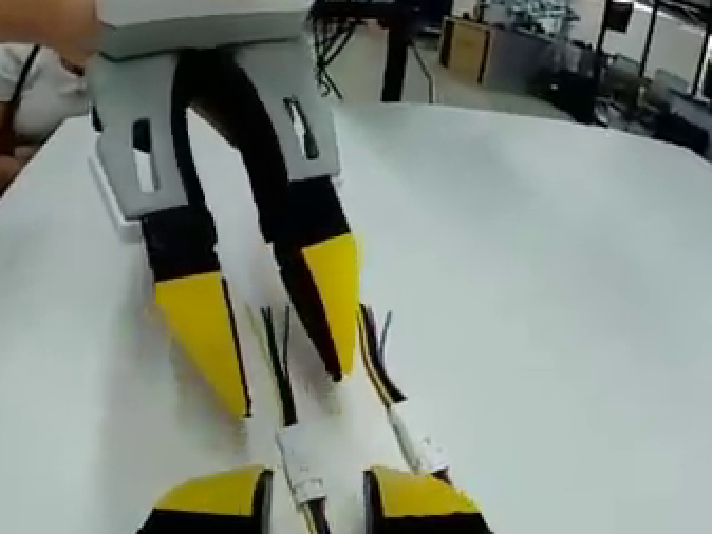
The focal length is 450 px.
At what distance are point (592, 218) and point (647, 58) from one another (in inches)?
193.11

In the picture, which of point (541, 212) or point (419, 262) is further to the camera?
point (541, 212)

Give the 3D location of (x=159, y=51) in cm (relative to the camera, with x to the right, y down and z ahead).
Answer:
(-6.6, -7.6, 13.1)

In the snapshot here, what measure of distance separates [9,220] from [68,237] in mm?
70

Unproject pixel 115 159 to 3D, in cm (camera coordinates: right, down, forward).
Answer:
(-7.6, -3.5, 12.5)

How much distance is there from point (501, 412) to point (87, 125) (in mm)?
503

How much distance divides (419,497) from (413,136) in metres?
0.431

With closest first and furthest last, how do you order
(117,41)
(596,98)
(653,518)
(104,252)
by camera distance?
(117,41), (653,518), (104,252), (596,98)

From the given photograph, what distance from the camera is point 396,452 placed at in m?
0.162

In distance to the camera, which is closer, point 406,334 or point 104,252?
point 406,334

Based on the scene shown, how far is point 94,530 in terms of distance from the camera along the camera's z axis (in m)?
0.113

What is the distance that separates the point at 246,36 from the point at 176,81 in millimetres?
30

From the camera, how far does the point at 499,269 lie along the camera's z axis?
0.276 m

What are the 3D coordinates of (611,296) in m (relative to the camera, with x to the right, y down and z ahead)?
(0.175, 0.019, 0.268)

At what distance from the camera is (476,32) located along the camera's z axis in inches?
161.71

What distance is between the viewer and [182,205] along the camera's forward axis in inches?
5.14

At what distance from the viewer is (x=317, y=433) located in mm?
164

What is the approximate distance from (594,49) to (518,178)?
4.987 meters

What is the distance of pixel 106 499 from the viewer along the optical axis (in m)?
0.124

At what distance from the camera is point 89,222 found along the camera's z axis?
26.6 centimetres

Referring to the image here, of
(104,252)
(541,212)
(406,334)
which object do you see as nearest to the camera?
(406,334)

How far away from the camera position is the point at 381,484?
10.3cm

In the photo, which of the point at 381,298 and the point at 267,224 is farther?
the point at 381,298
